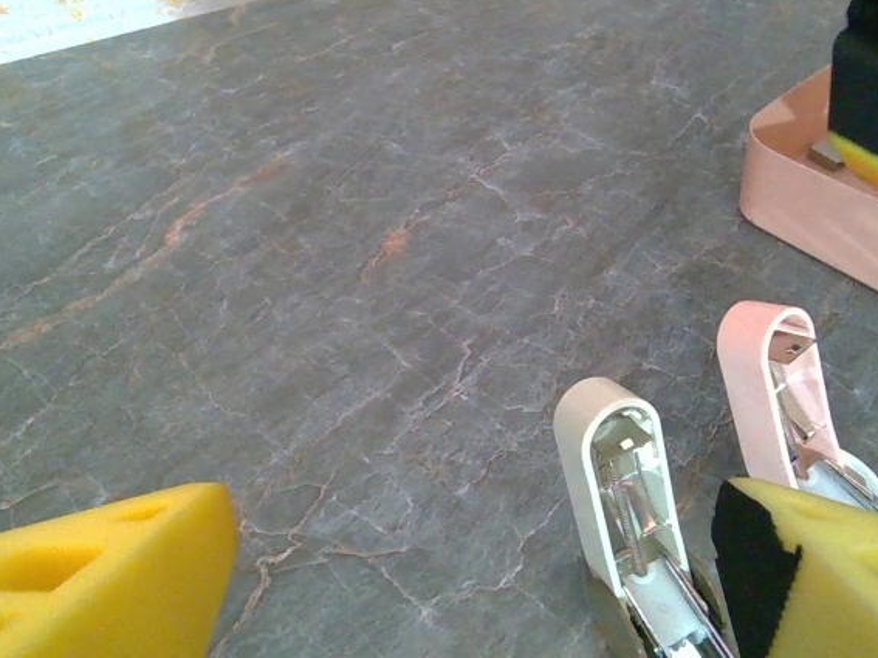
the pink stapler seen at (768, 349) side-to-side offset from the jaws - right by 0.08m
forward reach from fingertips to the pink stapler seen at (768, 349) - 0.07m
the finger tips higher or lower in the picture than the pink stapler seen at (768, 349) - lower
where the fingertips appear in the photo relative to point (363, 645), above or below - above
